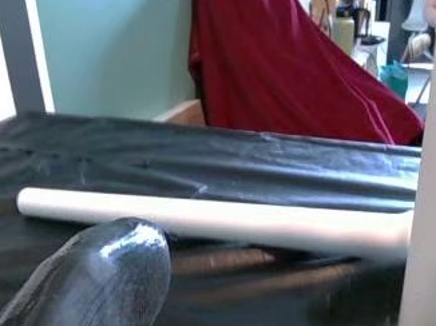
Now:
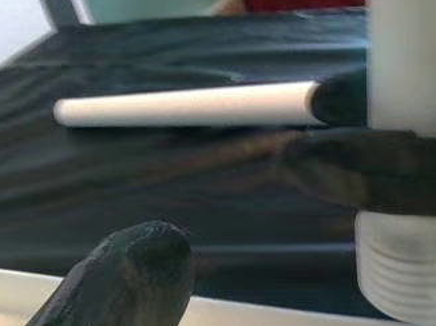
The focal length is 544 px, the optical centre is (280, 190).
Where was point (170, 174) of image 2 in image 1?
hidden
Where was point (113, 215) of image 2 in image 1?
hidden
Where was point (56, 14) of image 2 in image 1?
[24, 98]
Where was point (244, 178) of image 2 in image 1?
[207, 293]
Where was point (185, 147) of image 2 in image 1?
hidden
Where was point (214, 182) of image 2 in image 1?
[177, 293]
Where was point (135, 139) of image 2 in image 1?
hidden
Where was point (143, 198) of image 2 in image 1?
hidden
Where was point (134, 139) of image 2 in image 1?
hidden
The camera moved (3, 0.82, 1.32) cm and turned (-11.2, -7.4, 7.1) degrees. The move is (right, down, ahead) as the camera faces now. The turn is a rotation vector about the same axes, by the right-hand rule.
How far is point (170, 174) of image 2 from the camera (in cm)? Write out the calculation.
In image 1: hidden, so can't triangulate
Depth by eye ~ 41.7 cm
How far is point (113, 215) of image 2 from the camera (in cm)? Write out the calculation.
In image 1: hidden, so can't triangulate
Depth by eye ~ 38.1 cm
